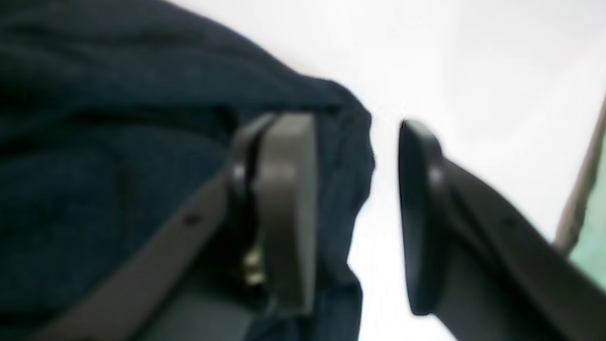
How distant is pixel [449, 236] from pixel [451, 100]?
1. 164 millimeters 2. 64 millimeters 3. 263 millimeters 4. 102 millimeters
1.
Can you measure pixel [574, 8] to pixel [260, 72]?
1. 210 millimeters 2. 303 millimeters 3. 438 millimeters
1.
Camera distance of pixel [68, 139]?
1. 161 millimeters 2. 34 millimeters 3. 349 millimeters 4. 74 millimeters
1.
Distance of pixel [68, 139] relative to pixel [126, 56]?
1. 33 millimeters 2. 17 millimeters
1.
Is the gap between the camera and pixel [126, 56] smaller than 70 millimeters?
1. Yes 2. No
2.
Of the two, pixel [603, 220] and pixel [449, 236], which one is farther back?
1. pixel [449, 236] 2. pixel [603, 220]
2.
